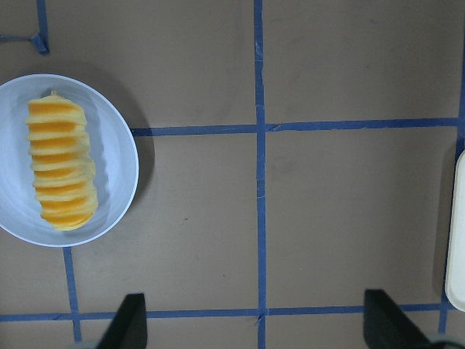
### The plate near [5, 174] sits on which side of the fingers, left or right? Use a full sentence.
Compared with the jaws, the plate near [5, 174] is off to the left.

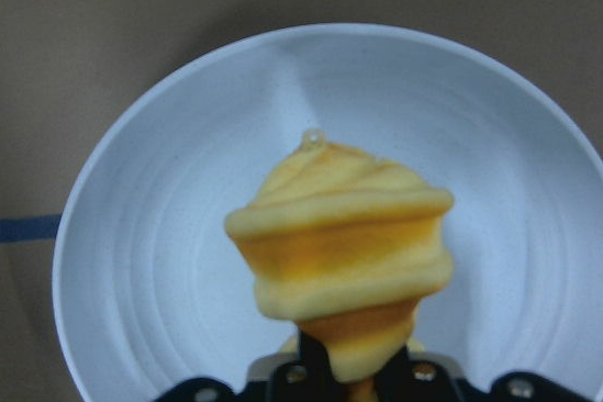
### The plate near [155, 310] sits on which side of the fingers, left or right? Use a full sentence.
Compared with the jaws, the plate near [155, 310] is off to the left.

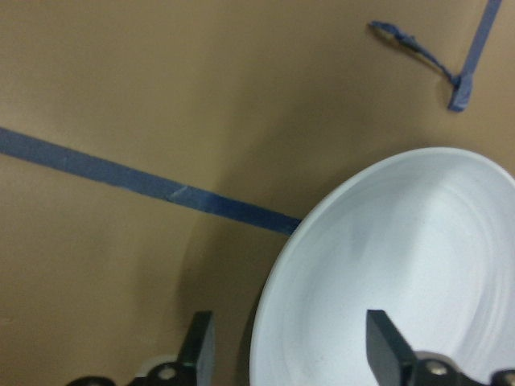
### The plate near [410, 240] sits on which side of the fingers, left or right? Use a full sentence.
Compared with the jaws, the plate near [410, 240] is off to the right.

